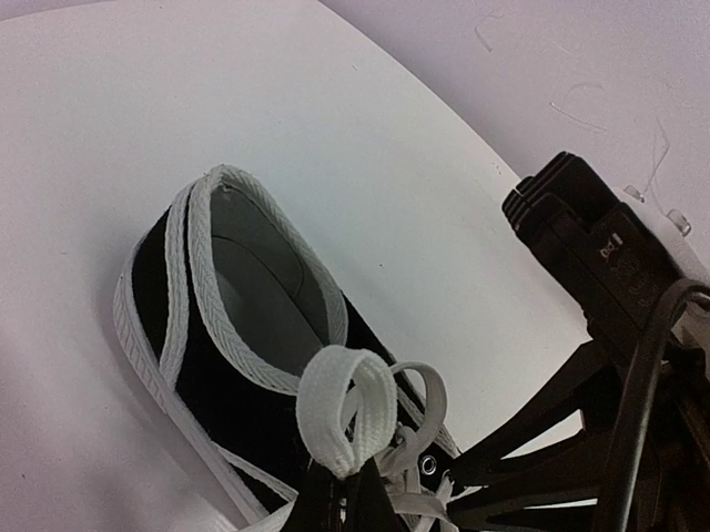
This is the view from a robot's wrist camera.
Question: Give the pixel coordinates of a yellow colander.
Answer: I don't see a yellow colander.

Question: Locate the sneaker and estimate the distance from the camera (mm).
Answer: x=216, y=366, 108 millimetres

